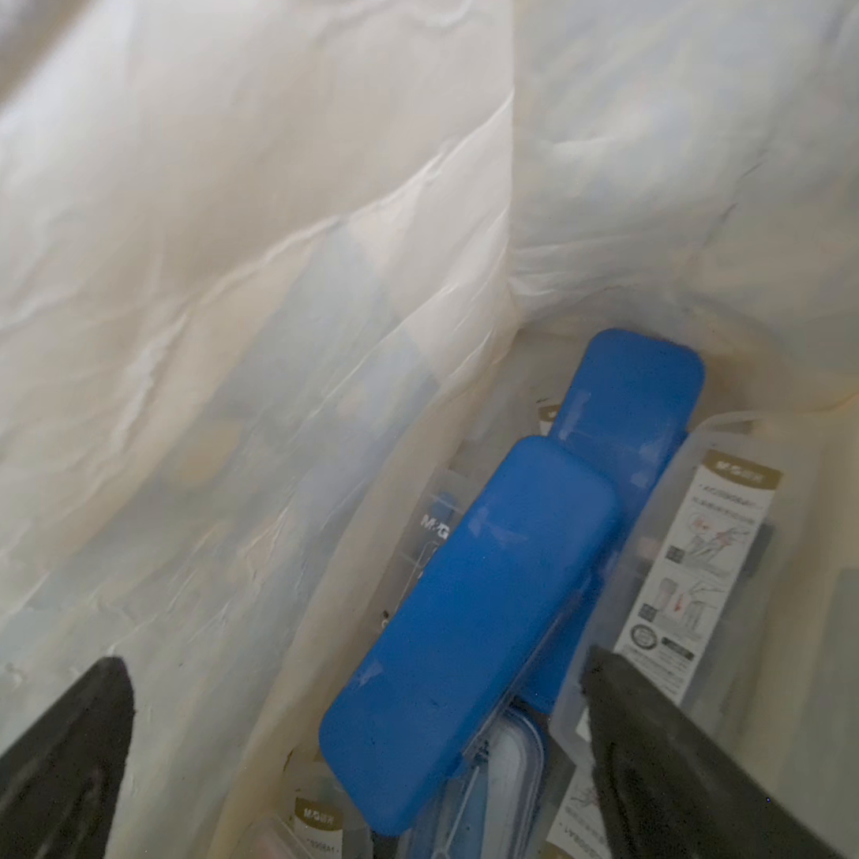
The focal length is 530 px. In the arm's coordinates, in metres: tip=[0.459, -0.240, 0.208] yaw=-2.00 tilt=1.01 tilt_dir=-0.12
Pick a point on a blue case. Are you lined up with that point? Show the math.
Blue case: pixel (429, 687)
Spot straight below the gripper: (506, 678)
Error right in the image ≈ -0.030 m
Error up in the image ≈ -0.003 m
Image right, in the arm's axes = (cos(yaw), sin(yaw)) = (cos(-2.00), sin(-2.00)) = (-0.416, -0.909)
Image up, in the arm's axes = (-sin(yaw), cos(yaw)) = (0.909, -0.416)
Move = error right · image right + error up · image up = -0.030 · (-0.416, -0.909) + (-0.003) · (0.909, -0.416) = (0.010, 0.029) m
New position = tip + move = (0.459, -0.240) + (0.010, 0.029) = (0.469, -0.211) m
Distance to move = √(0.010² + 0.029²) = 0.031 m
Lined up (within 0.02 m)? 0.031 ≥ 0.02, so no
